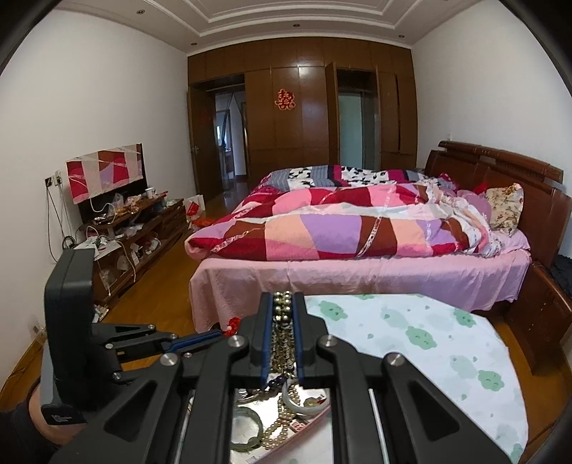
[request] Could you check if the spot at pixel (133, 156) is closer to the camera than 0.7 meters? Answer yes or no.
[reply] No
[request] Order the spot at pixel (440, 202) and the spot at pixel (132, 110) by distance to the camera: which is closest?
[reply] Looks like the spot at pixel (440, 202).
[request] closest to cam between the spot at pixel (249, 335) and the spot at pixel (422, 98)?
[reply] The spot at pixel (249, 335).
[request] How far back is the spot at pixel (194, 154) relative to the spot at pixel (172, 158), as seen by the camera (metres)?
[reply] About 0.5 meters further away.
